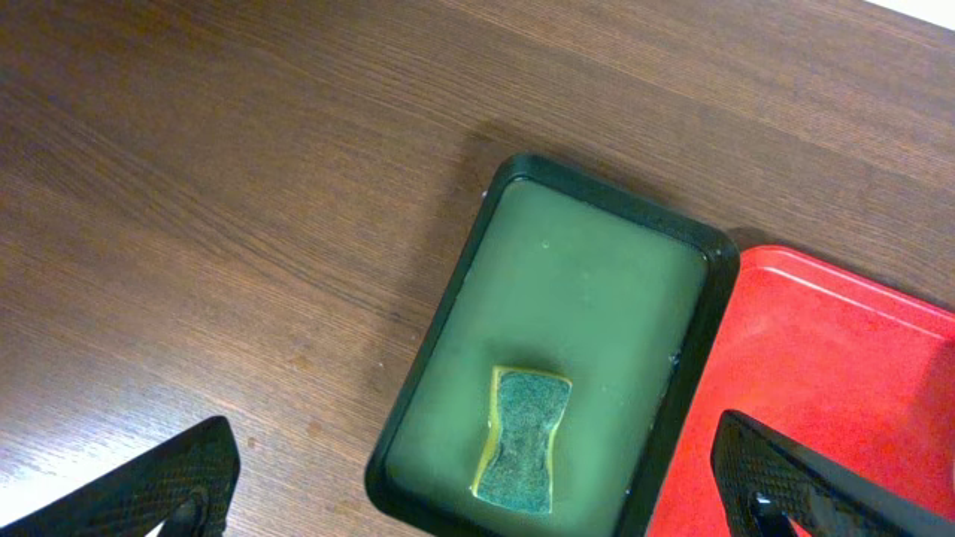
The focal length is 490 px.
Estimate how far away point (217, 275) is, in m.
0.382
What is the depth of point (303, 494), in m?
0.355
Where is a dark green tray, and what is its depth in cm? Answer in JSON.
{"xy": [399, 504], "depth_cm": 33.9}
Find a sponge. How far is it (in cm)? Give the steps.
Position in the image: (512, 485)
Edges: (488, 435), (553, 445)
Span in the image = sqrt((553 - 488)**2 + (445 - 435)**2) = 66 px
Actual span ~ 4.5 cm
Distance from the camera = focal length * actual span / span in the image = 490 * 4.5 / 66 = 33.4 cm
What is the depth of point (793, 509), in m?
0.073
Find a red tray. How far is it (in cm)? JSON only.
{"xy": [830, 363], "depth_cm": 37.2}
